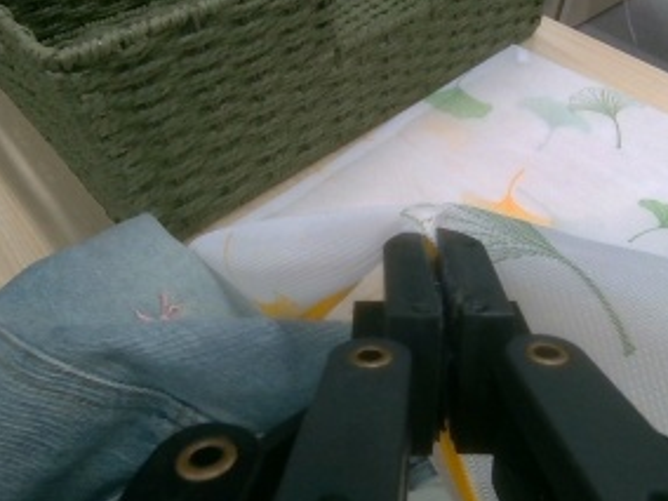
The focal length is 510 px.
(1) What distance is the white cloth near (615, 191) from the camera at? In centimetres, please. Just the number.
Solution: 31.1
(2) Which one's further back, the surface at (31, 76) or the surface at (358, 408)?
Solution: surface at (31, 76)
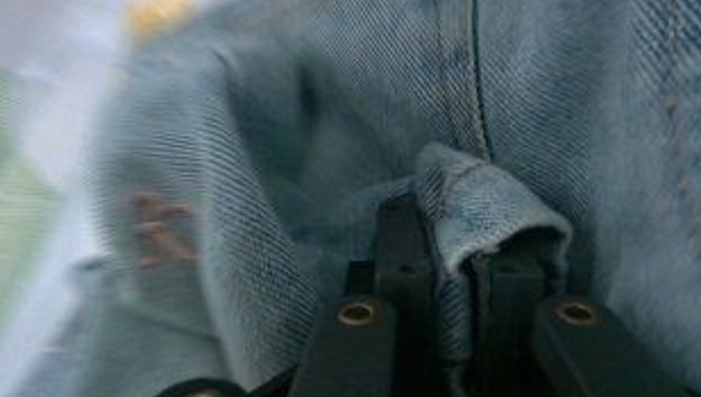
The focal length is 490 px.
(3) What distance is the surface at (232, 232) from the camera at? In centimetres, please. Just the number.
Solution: 9.8
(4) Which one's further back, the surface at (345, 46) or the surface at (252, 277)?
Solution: surface at (345, 46)
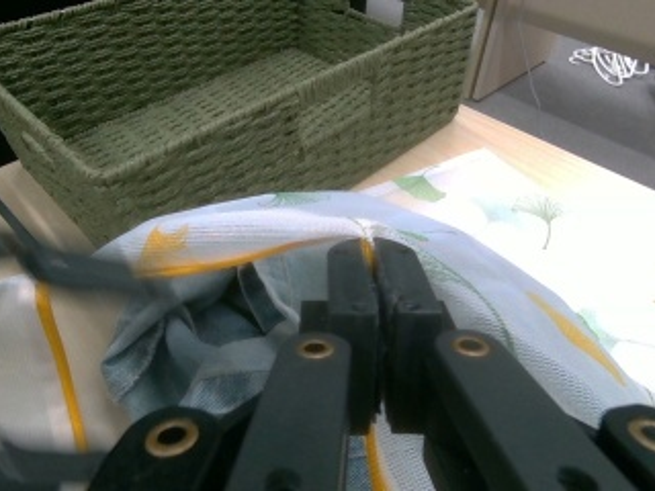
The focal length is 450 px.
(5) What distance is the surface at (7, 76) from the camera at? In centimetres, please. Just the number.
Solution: 38.7
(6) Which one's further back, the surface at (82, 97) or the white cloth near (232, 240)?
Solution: surface at (82, 97)
